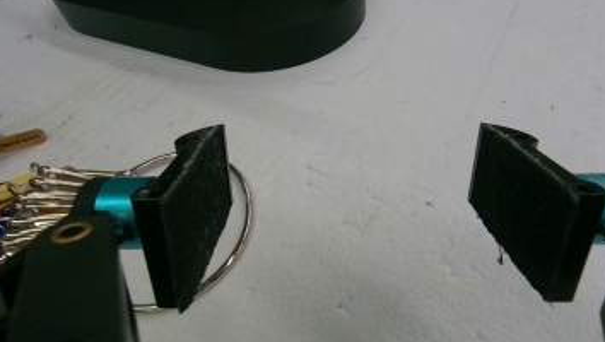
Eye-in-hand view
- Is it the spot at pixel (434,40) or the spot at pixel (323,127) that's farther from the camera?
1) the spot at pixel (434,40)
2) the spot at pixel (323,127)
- 1
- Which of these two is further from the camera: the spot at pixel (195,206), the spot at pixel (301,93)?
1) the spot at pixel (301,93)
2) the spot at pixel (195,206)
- 1
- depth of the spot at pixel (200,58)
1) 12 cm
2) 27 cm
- 2
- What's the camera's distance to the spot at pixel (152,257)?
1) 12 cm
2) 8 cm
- 2
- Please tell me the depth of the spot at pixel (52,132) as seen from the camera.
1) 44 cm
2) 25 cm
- 2
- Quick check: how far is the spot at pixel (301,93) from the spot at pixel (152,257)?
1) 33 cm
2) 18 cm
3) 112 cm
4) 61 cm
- 2
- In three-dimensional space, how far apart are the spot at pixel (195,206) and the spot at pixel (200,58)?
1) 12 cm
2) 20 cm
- 2
